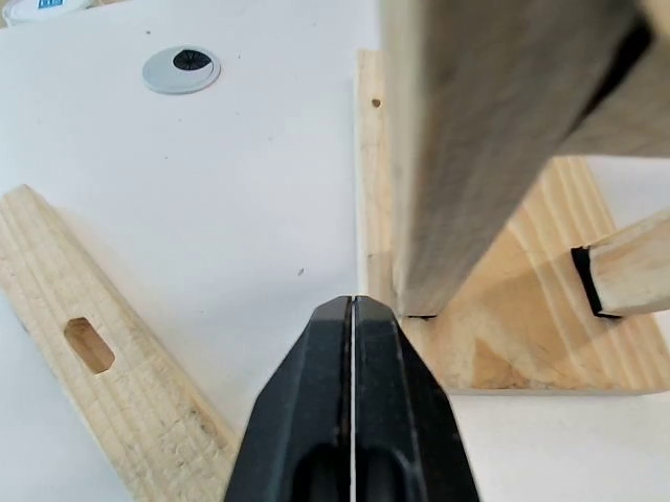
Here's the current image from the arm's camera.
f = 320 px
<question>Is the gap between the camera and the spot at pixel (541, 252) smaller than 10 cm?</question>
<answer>no</answer>
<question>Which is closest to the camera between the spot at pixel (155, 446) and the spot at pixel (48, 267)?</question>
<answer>the spot at pixel (155, 446)</answer>
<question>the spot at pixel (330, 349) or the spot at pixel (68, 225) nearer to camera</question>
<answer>the spot at pixel (330, 349)</answer>
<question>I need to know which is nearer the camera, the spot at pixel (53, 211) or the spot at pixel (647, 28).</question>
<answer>the spot at pixel (647, 28)</answer>
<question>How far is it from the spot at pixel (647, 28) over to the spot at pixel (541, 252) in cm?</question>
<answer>about 13 cm</answer>
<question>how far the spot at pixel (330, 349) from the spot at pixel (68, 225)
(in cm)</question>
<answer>about 21 cm</answer>
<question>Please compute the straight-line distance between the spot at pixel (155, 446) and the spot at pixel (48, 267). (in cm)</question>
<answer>about 12 cm</answer>
